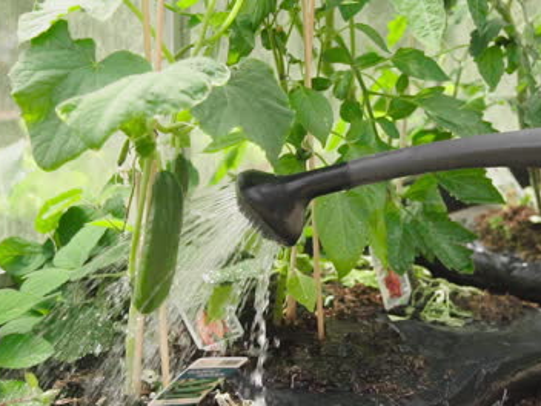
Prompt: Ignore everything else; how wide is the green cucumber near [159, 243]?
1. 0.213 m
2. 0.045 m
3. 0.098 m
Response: 2

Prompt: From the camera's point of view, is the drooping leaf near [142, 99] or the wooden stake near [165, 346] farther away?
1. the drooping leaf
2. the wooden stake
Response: 2

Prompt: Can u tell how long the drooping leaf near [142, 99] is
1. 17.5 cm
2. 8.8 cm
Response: 1

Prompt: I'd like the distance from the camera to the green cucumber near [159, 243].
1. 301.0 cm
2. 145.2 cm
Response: 2

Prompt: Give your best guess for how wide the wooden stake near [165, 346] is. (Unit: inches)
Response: 0.4 in

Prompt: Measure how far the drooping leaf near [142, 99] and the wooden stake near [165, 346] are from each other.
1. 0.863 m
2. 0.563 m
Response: 2

